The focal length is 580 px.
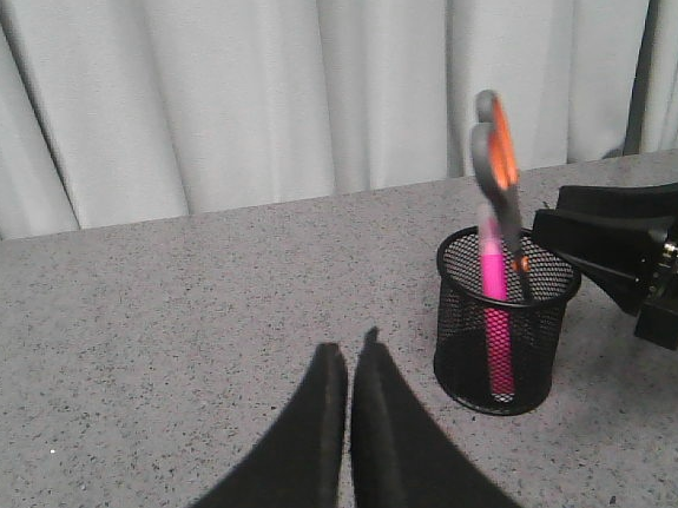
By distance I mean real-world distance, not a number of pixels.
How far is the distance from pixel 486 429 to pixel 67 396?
28.3 centimetres

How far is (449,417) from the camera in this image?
0.388 m

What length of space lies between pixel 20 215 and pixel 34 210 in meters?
0.016

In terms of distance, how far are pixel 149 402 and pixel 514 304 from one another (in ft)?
0.823

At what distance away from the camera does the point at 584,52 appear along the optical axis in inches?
24.99

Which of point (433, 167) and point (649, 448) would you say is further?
point (433, 167)

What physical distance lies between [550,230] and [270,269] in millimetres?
270

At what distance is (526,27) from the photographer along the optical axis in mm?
573

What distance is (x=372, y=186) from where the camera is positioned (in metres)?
0.654

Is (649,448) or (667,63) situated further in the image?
(667,63)

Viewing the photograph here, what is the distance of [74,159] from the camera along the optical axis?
543 mm

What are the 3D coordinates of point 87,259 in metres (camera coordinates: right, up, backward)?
(-0.230, -0.005, -0.543)

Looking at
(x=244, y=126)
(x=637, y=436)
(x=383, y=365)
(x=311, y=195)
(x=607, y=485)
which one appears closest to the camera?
(x=383, y=365)

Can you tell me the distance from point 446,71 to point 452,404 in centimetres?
36.3

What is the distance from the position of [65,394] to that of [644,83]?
685mm

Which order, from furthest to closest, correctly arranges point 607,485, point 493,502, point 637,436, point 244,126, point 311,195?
point 311,195
point 244,126
point 637,436
point 607,485
point 493,502

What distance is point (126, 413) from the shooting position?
0.400 m

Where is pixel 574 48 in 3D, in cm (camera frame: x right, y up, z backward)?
(25.7, 22.4, -62.1)

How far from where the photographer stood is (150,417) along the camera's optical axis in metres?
0.397

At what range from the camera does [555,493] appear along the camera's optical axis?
344 mm

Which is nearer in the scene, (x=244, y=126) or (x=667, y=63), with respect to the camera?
(x=244, y=126)

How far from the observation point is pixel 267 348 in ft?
1.462

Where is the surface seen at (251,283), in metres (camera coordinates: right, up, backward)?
(-0.076, -0.025, -0.510)
